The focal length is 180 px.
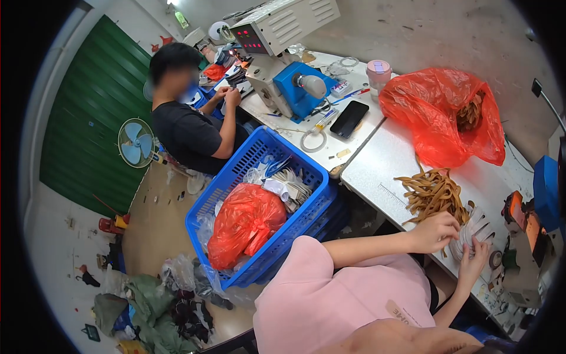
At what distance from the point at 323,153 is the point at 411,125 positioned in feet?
0.99

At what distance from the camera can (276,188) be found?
67.3 centimetres

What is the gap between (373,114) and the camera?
570mm

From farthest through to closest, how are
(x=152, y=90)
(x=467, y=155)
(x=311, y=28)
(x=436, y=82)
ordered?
(x=152, y=90) → (x=311, y=28) → (x=436, y=82) → (x=467, y=155)

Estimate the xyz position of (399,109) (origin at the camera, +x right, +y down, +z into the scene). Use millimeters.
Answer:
(296, -192, 430)

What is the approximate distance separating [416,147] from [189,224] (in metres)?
0.95

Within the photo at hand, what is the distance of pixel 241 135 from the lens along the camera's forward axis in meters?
0.94

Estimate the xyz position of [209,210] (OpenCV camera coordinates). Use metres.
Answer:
(-0.428, 0.164, 0.816)

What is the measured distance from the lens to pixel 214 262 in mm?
580

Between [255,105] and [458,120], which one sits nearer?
[458,120]

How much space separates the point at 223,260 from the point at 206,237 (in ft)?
0.77

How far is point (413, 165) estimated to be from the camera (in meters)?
0.45

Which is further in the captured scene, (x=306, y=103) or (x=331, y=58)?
(x=331, y=58)

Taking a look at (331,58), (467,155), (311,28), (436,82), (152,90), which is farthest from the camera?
(331,58)

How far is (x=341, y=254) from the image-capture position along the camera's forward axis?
357 mm

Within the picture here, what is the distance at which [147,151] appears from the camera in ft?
4.17

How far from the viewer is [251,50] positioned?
1.566 ft

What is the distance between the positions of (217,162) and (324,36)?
0.84 meters

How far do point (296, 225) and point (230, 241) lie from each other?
0.24m

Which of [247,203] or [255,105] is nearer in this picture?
[247,203]

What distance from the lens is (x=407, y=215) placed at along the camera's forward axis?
41.2 cm

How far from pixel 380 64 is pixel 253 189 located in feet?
2.13

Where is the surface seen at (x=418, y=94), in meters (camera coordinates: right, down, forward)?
(0.373, -0.251, 0.414)
